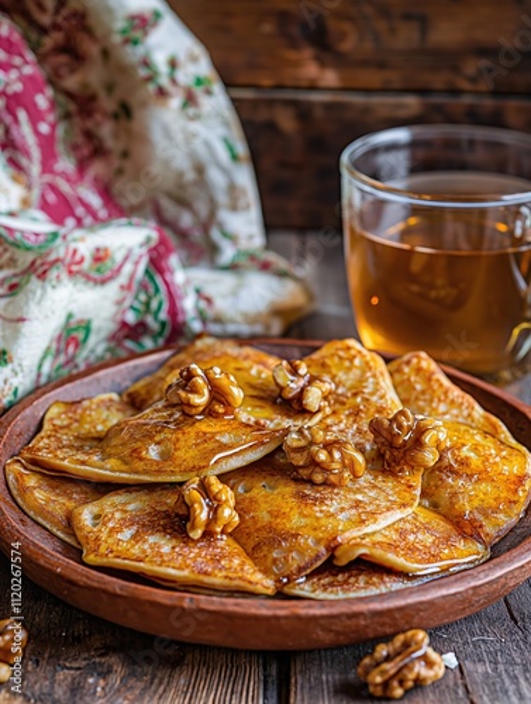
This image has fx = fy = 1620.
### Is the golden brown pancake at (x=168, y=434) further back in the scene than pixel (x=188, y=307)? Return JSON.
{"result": false}

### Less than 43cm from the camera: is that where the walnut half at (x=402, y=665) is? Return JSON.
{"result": false}

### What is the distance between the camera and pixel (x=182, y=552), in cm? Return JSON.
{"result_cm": 60.5}

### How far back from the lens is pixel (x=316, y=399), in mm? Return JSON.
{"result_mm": 659}

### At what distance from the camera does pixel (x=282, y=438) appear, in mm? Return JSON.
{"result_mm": 638}

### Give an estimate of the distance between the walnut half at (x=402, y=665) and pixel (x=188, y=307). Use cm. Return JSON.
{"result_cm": 32.1}

